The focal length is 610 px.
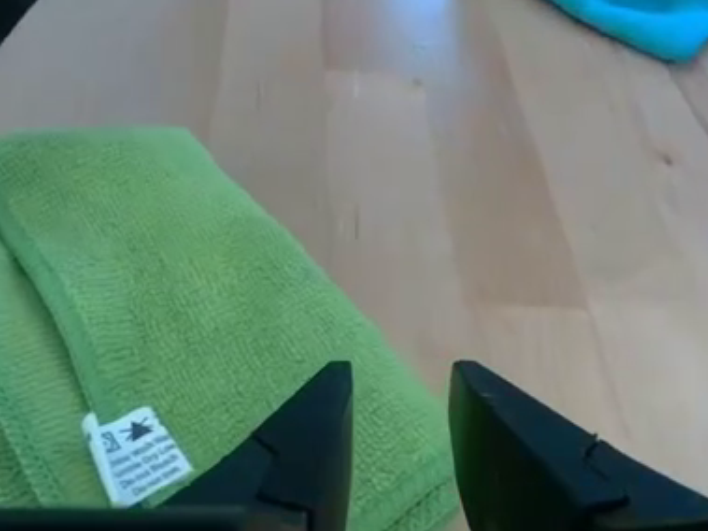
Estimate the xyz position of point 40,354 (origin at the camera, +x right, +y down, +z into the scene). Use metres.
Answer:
(-0.088, 0.025, 0.167)

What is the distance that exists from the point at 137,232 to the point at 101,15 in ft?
0.474

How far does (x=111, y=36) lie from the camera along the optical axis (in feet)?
0.897

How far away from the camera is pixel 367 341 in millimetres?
182

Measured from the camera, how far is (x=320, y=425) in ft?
0.254

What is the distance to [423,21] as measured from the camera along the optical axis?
0.323m

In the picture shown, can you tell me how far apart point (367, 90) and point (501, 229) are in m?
0.093

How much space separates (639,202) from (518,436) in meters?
0.215

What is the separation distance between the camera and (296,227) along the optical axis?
8.62 inches

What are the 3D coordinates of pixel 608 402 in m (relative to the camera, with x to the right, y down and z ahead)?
(0.082, 0.044, 0.193)

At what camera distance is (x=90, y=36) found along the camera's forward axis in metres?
0.271

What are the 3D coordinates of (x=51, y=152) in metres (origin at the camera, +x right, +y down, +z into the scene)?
(-0.103, -0.038, 0.205)

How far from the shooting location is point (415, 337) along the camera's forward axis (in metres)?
0.197

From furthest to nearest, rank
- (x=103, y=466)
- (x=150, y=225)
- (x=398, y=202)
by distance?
(x=398, y=202)
(x=150, y=225)
(x=103, y=466)

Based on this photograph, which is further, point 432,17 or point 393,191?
point 432,17

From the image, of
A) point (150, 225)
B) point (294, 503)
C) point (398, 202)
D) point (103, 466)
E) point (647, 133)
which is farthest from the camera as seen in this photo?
point (647, 133)

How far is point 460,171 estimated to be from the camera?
0.253 m

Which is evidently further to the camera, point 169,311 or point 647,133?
point 647,133

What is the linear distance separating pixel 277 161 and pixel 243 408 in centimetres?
10.8

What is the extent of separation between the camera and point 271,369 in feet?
0.575

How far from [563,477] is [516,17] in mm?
327

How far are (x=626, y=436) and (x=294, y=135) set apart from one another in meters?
0.166

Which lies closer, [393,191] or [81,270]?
[81,270]
